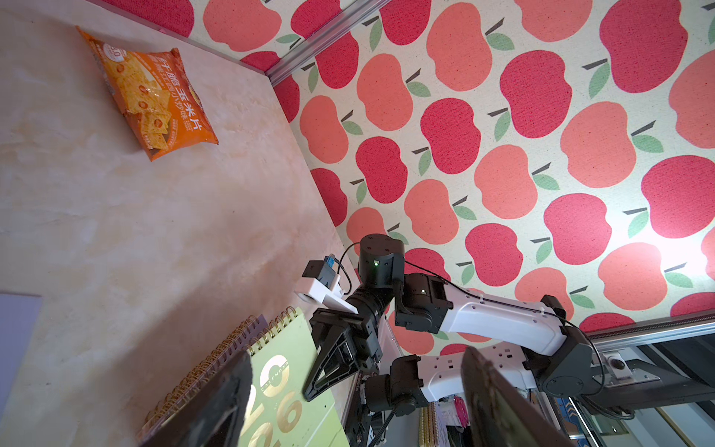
Q: Tell me if the surface at (180, 132) is beyond 200 mm from the camera.
A: yes
Q: How far does the camera sit from the surface at (613, 209)?
A: about 614 mm
Q: Tell me whether the surface at (155, 126) is closer to the camera than the surface at (138, 388).
A: no
Q: please estimate depth for the surface at (236, 234)
A: about 398 mm
Q: I'd like the distance from the camera to the surface at (172, 159).
A: about 344 mm
